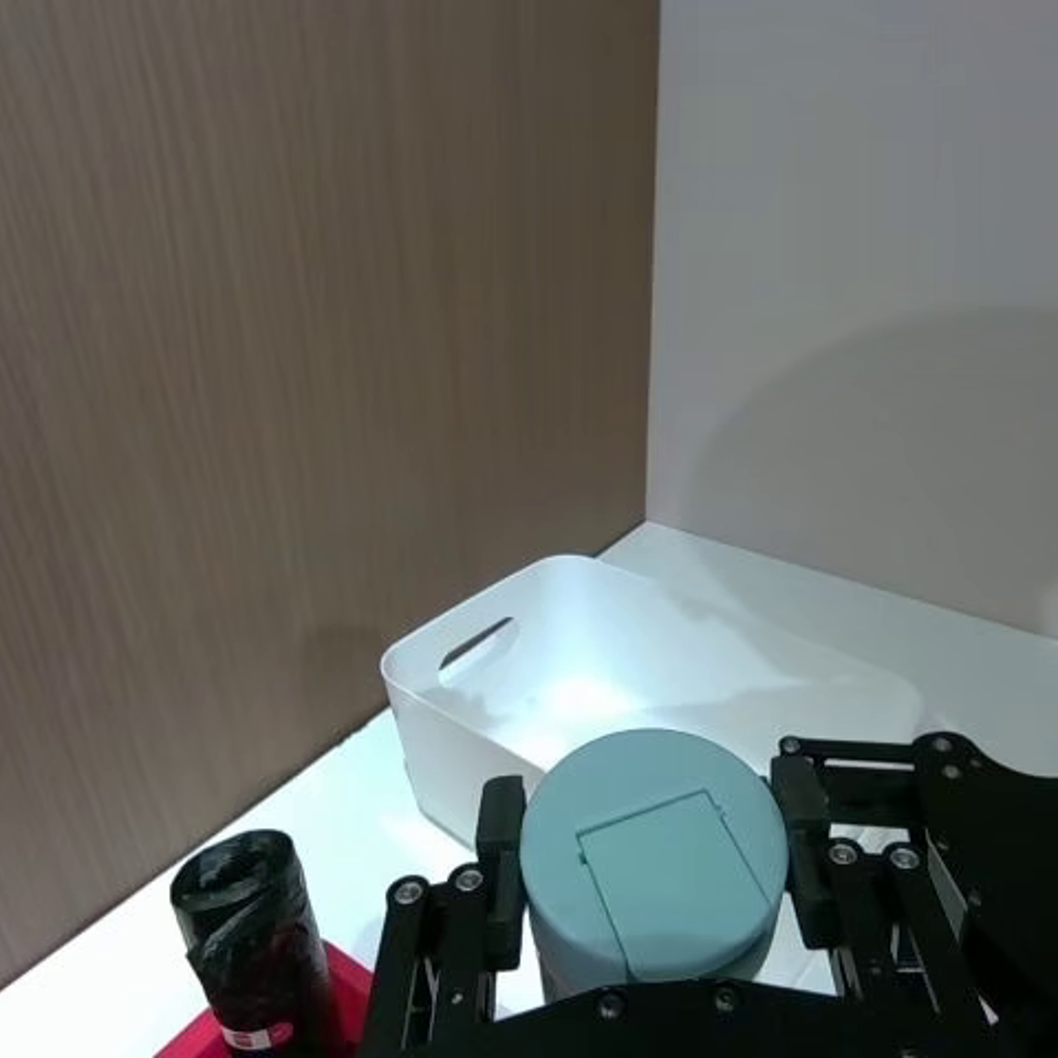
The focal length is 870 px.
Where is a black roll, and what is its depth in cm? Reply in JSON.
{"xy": [254, 953], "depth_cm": 32.9}
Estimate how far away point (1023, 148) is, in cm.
64.0
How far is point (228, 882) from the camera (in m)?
0.332
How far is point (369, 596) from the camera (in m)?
0.636
